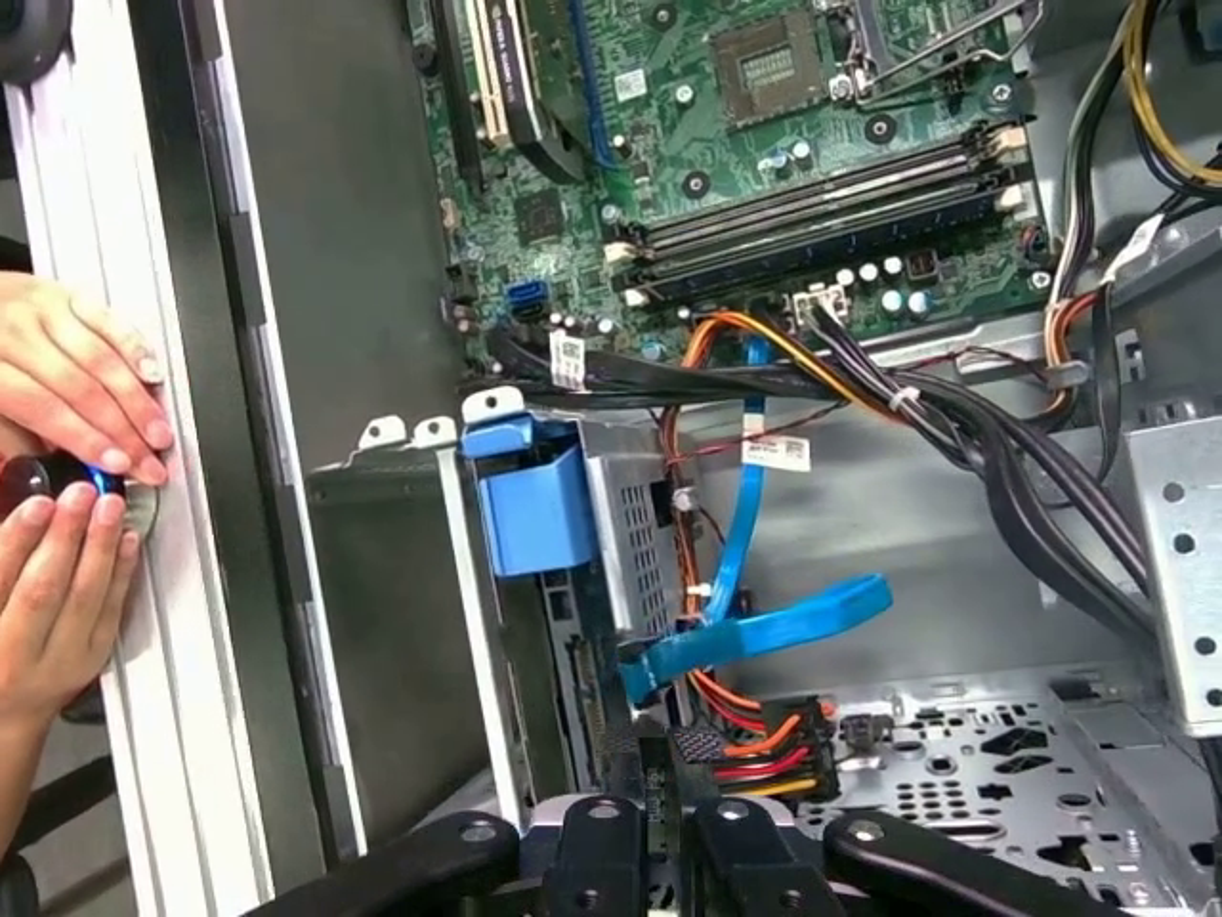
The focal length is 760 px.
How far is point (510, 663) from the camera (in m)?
0.203
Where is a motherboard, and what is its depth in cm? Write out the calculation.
Position in the image: (655, 163)
Opposite edges: (439, 186), (1028, 154)
Size in pixels = √((1028 − 439)² + (186 − 154)²) = 590 px
Actual size ≈ 25.0 cm
Distance from the camera = focal length × actual size ÷ size in pixels = 760 × 25.0 ÷ 590 = 32.2 cm
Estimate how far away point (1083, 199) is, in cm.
27.5
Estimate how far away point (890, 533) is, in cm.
31.8
